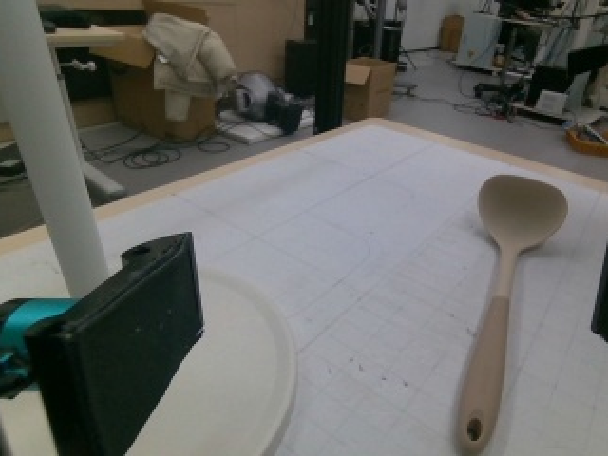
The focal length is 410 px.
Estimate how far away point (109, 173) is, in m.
1.86
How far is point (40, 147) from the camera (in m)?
0.16
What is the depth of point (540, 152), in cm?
271.7
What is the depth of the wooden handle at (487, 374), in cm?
25.3
